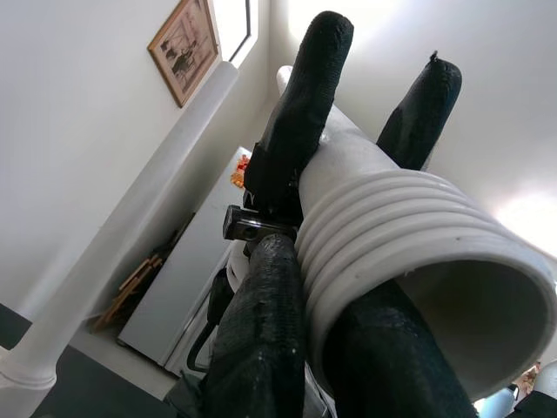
- Taking 110 millimeters as the threshold, is the hollow ribbed collar at (409, 252) beyond it from the camera? Reply YES or NO.
- NO
- what is distance between the hollow ribbed collar at (409, 252) and point (298, 279)
Give it in millimetres.
- 21 millimeters
- camera to point (307, 295) distance pls
Give it in millimetres.
- 66 millimeters
- quick q: point (298, 279) under 160 millimeters from the cam? Reply YES or NO.
- YES
- Need depth of point (305, 306) from the camera. Give it in millimetres.
- 65 millimeters
- So how far away from us is point (338, 30) in this picture? Give it in millimetres.
- 119 millimeters
